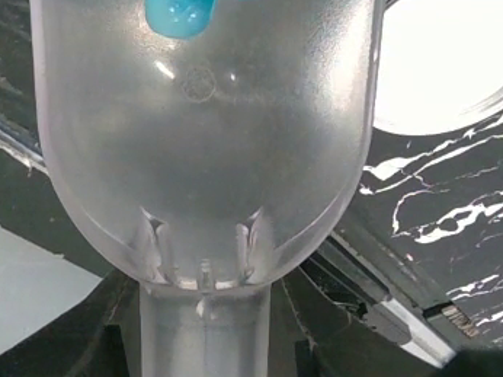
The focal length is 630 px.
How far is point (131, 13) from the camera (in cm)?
10.3
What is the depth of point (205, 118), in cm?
10.7
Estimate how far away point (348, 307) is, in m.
0.416
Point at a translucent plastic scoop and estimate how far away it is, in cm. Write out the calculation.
Position in the image: (204, 130)
Edge pixels: (51, 173), (358, 173)
Span in pixels = 358 - 51 = 307 px
Real span ≈ 5.4 cm
Distance = focal length × real span / span in pixels = 630 × 5.4 / 307 = 11.1 cm
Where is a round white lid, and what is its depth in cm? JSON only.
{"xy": [474, 21], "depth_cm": 24.1}
